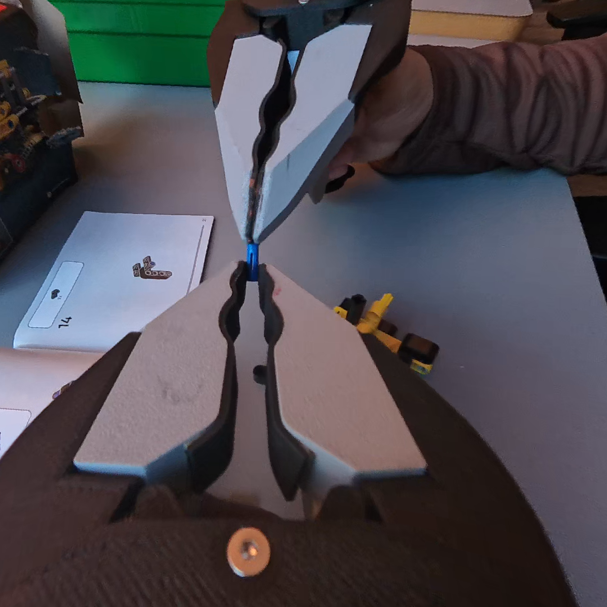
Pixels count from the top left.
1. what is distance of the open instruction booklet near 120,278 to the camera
roughly 22.4 cm
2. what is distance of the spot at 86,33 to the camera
roughly 34.2 cm
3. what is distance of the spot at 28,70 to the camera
roughly 20.0 cm
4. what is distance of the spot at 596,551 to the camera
roughly 17.0 cm
